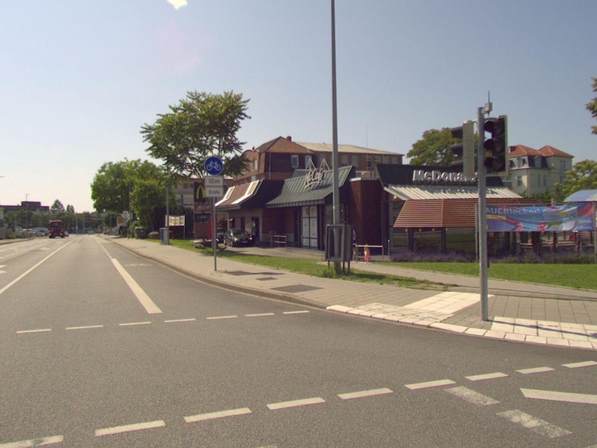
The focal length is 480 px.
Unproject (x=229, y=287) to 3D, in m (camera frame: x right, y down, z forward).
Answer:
(-1.67, 1.48, 11.46)

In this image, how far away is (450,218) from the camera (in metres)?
24.7

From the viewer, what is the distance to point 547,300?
29.0ft

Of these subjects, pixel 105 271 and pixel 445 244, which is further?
pixel 445 244

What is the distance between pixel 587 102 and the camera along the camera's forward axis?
22.7 m

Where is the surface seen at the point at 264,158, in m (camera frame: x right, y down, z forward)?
(-5.35, -9.99, 74.68)

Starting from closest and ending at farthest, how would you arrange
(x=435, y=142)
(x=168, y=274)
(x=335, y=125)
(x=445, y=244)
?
(x=335, y=125) → (x=168, y=274) → (x=445, y=244) → (x=435, y=142)

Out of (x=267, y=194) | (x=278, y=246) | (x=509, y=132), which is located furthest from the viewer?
(x=267, y=194)

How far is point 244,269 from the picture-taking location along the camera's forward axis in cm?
1461

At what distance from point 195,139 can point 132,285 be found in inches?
642

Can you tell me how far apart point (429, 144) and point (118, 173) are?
45093 millimetres

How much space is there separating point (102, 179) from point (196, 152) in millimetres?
45928

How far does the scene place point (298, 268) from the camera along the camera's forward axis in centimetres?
1411

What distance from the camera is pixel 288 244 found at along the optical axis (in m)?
39.2

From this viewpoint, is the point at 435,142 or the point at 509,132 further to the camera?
the point at 435,142

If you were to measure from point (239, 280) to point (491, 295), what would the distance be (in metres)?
5.77

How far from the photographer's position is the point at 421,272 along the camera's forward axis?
13.8m

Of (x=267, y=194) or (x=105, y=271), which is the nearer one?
(x=105, y=271)

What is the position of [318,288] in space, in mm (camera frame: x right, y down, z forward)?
(417, 1317, 10203)

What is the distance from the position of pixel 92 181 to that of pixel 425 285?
6585 centimetres

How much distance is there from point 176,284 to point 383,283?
17.5 feet

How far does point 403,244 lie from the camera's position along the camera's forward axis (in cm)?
2980

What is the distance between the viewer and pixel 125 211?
70.9 m
